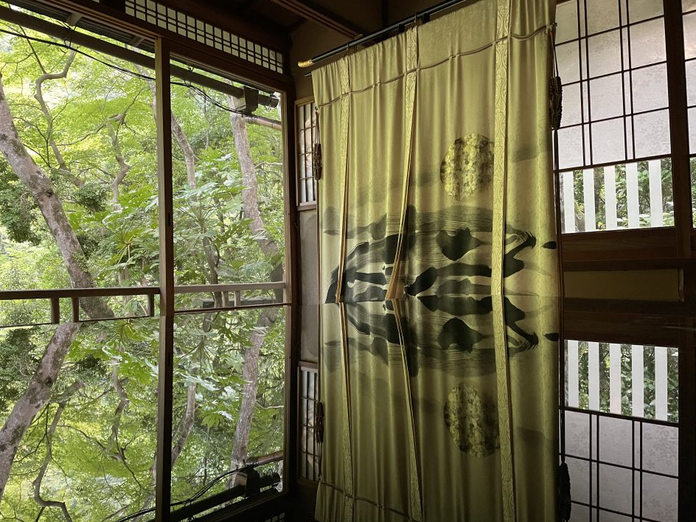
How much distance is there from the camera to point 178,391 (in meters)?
0.93

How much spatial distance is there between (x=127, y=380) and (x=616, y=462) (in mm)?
881

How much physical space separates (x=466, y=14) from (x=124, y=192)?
564 cm

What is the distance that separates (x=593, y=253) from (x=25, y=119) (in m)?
6.73

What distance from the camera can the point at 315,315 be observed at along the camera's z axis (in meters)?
2.20

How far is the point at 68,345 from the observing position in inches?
58.1

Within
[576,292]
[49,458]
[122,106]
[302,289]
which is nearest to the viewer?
[49,458]

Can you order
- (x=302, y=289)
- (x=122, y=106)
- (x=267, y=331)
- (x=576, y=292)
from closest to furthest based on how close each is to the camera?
1. (x=267, y=331)
2. (x=576, y=292)
3. (x=302, y=289)
4. (x=122, y=106)

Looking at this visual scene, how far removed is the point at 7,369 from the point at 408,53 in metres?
3.04

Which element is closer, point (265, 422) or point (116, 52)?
point (265, 422)

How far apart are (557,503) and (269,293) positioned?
761 centimetres

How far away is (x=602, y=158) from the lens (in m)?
3.20

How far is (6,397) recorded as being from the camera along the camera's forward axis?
2.96 feet

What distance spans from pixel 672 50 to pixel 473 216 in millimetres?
1436

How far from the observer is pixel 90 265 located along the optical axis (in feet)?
21.6

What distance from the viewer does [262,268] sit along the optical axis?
7691 millimetres

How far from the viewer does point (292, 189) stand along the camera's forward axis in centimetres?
444

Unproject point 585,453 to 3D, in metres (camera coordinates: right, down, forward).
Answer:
(0.30, 0.25, 0.64)

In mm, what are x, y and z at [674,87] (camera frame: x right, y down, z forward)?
(1860, -990, 2815)

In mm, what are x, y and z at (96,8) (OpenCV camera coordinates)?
(-1571, -1576, 3069)

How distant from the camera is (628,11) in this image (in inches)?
118

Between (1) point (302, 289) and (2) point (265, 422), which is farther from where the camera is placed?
(1) point (302, 289)

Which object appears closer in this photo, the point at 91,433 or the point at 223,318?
the point at 91,433
